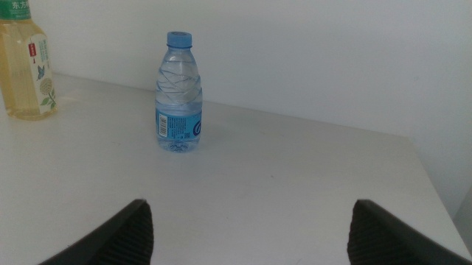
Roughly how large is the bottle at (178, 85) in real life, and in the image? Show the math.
Actual span ≈ 16.5 cm
Edge pixels: (178, 32), (178, 152)
Span in pixels = 152 - 32 = 120 px
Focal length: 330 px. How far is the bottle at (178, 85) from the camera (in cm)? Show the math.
Depth = focal length * actual span / span in pixels = 330 * 16.5 / 120 = 45.4 cm
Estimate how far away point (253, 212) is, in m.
0.386
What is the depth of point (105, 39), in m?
0.661
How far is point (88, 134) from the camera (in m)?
0.499
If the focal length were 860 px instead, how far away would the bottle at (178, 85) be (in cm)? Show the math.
Depth = focal length * actual span / span in pixels = 860 * 16.5 / 120 = 118.2 cm
